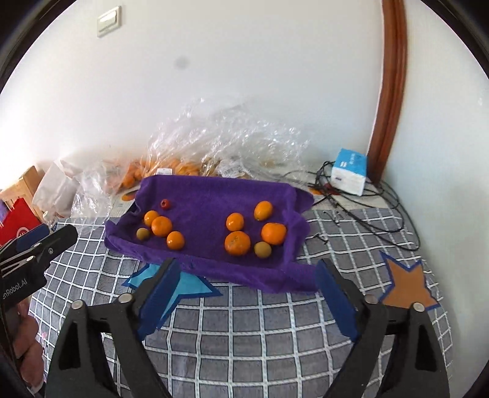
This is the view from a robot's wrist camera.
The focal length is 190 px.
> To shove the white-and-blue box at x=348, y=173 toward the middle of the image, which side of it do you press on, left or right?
right
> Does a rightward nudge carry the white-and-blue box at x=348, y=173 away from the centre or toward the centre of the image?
away from the centre
